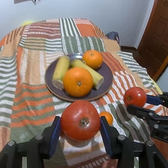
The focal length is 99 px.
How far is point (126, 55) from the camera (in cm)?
42.0
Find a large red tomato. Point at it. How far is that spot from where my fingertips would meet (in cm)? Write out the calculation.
Where the fingertips would meet: pixel (80, 119), depth: about 13.1 cm
Large red tomato: pixel (80, 120), depth: about 9.7 cm
Forward = object depth - fingertip depth = 9.7 - 13.1 = -3.4 cm
Right of the fingertips: about -0.1 cm
Down from the fingertips: about -0.8 cm
Total distance = sqrt(forward^2 + right^2 + down^2) = sqrt((-3.4)^2 + (-0.1)^2 + (-0.8)^2) = 3.5 cm
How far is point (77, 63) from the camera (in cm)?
26.8
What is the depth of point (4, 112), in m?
0.18
